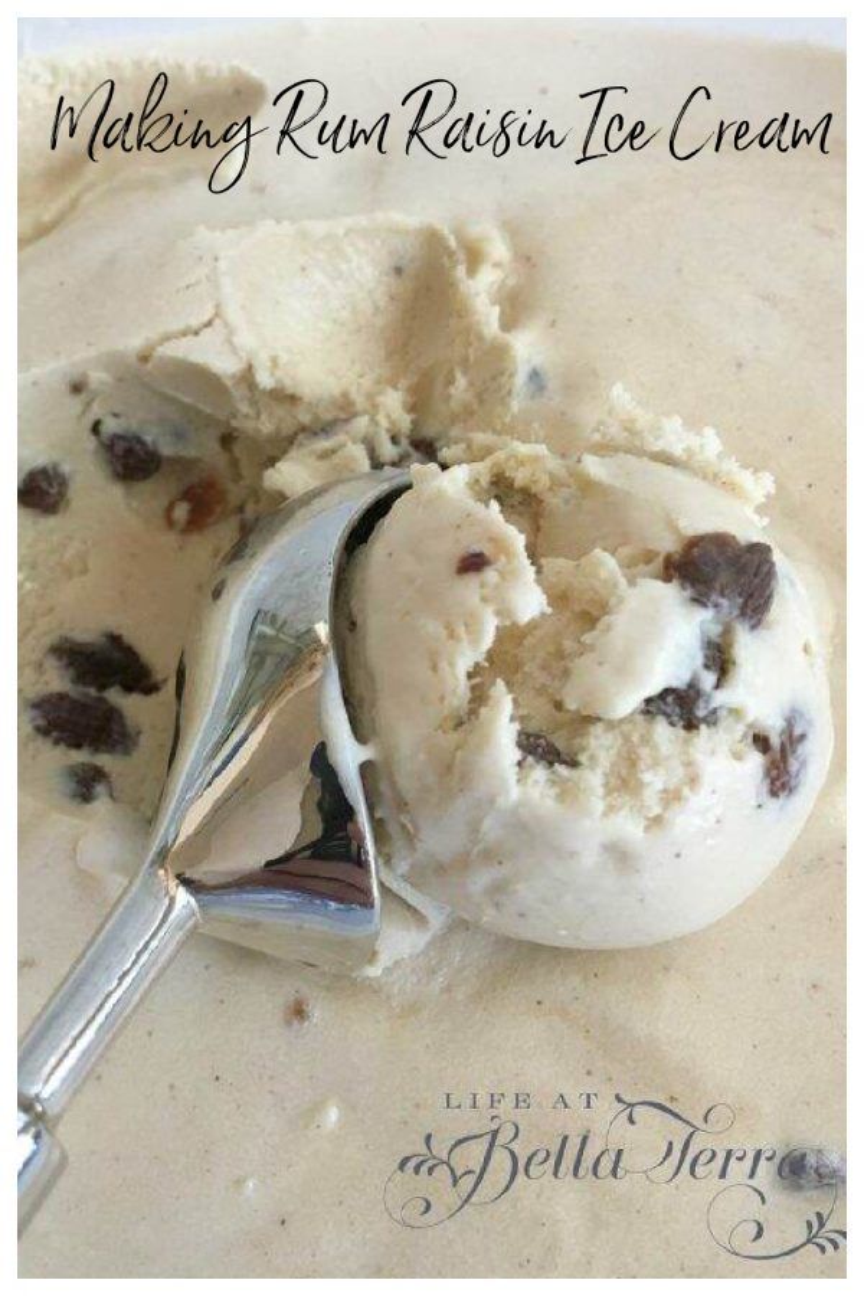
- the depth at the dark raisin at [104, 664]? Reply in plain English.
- In camera coordinates, the dark raisin at [104, 664] has a depth of 23.0 centimeters.
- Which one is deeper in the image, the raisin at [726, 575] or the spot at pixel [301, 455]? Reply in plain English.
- For the spot at pixel [301, 455] versus the raisin at [726, 575], the deeper object is the spot at pixel [301, 455].
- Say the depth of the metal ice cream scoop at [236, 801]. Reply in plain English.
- Looking through the camera, the metal ice cream scoop at [236, 801] is about 20.0 centimeters away.
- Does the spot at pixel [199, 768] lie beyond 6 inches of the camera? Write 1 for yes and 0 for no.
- 1
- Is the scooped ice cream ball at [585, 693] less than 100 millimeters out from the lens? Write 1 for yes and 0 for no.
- 0
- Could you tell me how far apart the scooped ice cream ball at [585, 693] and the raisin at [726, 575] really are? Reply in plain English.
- As the crow flies, the scooped ice cream ball at [585, 693] to the raisin at [726, 575] is 2.1 centimeters.
